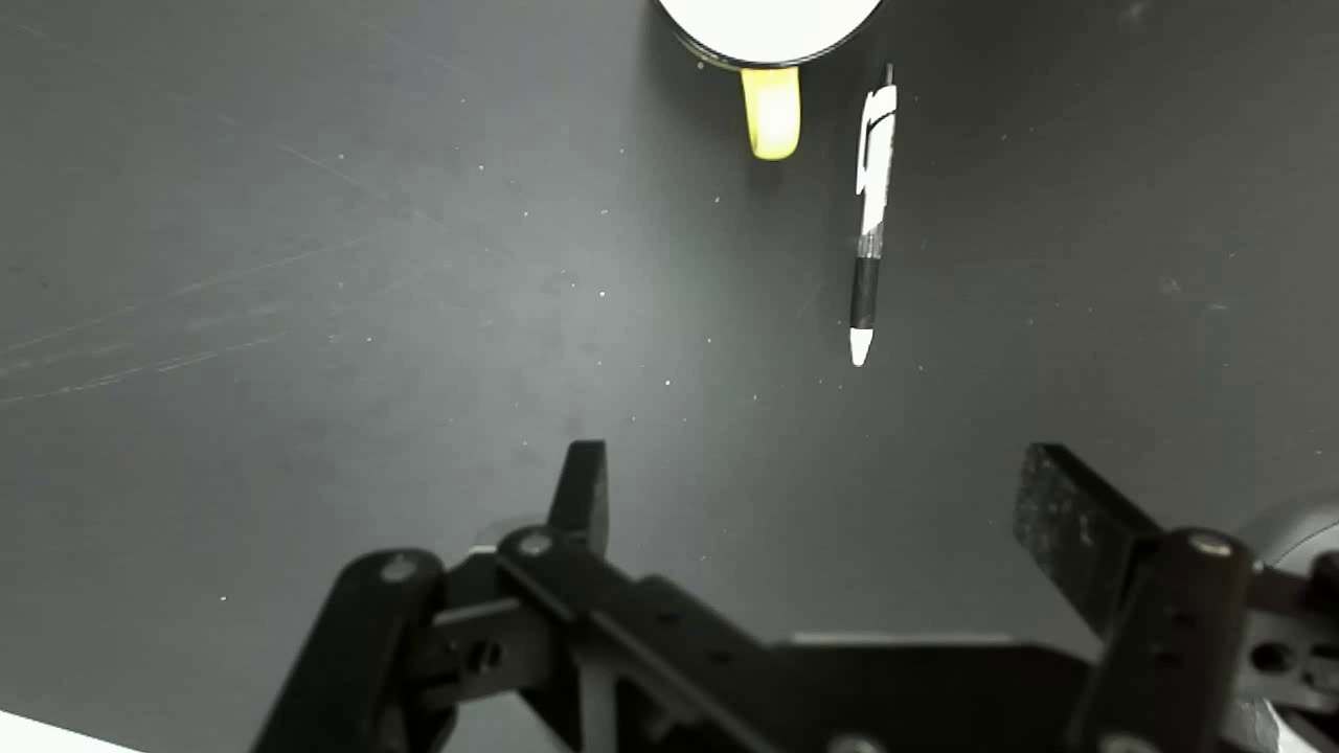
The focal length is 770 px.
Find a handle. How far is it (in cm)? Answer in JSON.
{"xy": [773, 115], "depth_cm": 28.6}
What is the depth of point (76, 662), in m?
0.453
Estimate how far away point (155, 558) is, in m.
0.431
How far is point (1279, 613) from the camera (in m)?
0.110
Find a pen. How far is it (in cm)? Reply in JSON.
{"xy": [875, 214], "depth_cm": 36.2}
